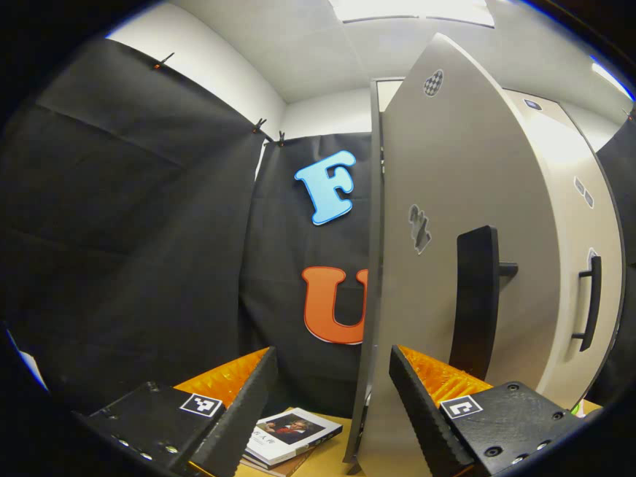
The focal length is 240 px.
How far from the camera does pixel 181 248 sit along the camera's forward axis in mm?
691

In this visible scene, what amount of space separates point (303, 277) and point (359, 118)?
4.253 feet

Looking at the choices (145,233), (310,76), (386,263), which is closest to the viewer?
(386,263)

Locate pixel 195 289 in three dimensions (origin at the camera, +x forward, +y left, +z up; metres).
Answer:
(0.724, 0.434, -0.194)

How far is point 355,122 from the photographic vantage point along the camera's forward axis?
1.431 meters

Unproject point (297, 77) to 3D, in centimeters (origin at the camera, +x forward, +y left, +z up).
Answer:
(144.6, 21.2, 146.4)

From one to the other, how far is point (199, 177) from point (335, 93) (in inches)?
59.22

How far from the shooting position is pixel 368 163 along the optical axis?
933mm

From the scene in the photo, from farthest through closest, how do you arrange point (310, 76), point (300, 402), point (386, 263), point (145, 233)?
1. point (310, 76)
2. point (300, 402)
3. point (145, 233)
4. point (386, 263)

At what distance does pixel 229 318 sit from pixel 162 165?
0.692 m

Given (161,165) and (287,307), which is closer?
(161,165)

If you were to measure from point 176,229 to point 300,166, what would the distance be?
24.87 inches

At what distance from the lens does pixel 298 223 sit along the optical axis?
0.971 meters

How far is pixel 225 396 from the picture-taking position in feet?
0.253

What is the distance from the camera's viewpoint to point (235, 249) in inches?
36.58

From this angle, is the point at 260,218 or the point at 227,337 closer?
the point at 227,337

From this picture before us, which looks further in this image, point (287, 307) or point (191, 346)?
point (287, 307)

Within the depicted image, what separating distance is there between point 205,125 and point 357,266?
859 mm

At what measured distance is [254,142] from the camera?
3.354 feet

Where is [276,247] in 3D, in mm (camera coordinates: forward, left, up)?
(973, 178, -43)

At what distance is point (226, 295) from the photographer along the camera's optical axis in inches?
33.44

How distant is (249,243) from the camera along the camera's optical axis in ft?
3.346

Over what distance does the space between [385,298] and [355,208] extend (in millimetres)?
620
